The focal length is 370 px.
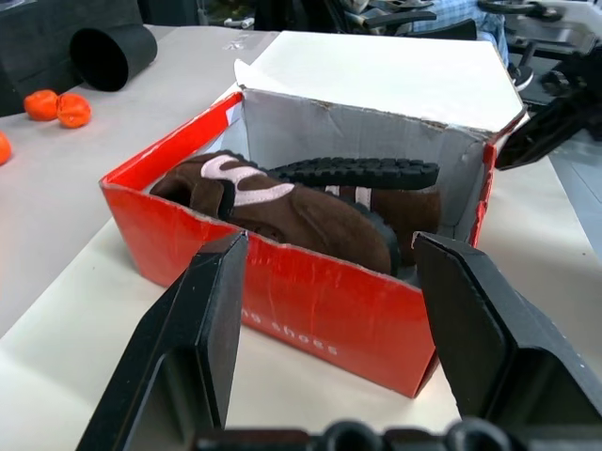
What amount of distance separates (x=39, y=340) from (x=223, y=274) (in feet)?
0.68

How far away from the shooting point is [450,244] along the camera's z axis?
87mm

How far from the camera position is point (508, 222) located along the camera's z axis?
29.4 centimetres

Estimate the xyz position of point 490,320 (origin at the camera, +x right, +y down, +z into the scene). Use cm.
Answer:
(3.3, 1.7, 6.4)

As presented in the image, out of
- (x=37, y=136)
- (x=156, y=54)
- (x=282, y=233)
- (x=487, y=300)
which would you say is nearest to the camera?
(x=487, y=300)

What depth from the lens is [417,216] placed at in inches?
8.92

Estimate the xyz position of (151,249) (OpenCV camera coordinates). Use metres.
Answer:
(-0.088, 0.014, 0.219)

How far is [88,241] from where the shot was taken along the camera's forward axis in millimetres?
282

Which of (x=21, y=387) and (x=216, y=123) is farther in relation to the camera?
(x=216, y=123)

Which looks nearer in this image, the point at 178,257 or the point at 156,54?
the point at 178,257

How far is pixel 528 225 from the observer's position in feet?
0.96

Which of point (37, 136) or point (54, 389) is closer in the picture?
point (54, 389)

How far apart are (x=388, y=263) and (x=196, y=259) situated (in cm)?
12.4

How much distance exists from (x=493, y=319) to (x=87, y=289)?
253mm

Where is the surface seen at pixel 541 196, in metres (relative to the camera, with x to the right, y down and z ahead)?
(0.208, -0.026, 0.318)

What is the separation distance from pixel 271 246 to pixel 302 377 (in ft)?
0.28

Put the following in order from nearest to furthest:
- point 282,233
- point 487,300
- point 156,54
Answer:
point 487,300
point 282,233
point 156,54

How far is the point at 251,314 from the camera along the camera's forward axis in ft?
0.69

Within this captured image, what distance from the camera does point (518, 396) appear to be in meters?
0.06

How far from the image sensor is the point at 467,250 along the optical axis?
81 millimetres

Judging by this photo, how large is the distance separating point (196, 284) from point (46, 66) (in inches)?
21.33

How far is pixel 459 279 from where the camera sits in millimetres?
75

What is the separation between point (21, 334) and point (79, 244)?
78 millimetres
